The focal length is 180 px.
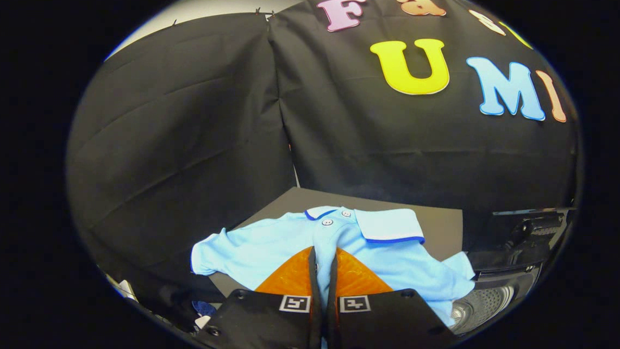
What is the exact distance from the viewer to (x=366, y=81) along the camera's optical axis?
0.623m

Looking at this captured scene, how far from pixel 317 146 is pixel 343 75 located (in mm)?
393

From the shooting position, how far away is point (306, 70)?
2.186ft

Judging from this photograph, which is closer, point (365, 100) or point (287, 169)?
point (365, 100)

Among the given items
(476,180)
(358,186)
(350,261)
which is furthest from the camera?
(358,186)

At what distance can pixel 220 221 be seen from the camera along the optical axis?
682 mm

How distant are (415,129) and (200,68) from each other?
95.9cm

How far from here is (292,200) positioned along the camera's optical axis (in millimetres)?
393

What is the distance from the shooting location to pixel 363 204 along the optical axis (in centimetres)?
31.9

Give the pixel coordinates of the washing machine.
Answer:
[509, 279]

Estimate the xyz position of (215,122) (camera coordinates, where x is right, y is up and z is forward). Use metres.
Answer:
(-0.381, 0.239, 0.611)

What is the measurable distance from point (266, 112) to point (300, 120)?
0.159m

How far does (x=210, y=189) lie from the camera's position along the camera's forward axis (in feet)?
2.108

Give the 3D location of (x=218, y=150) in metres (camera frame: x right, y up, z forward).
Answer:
(-0.369, 0.109, 0.640)

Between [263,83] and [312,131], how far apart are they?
0.348 m

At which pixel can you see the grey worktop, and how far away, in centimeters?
(442, 225), 20.4 centimeters

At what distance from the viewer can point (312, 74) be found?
26.33 inches

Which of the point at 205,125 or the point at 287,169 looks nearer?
the point at 205,125

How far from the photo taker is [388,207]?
0.293 m
